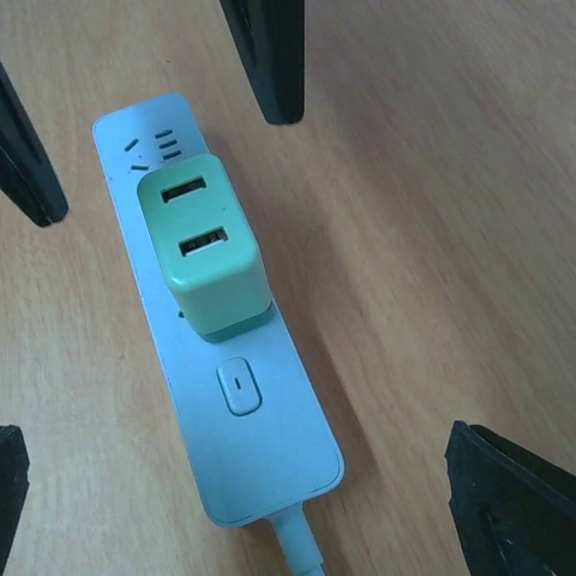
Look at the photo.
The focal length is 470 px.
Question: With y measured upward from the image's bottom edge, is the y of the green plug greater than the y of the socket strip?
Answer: yes

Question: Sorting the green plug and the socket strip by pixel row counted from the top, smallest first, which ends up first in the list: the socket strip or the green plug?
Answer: the green plug

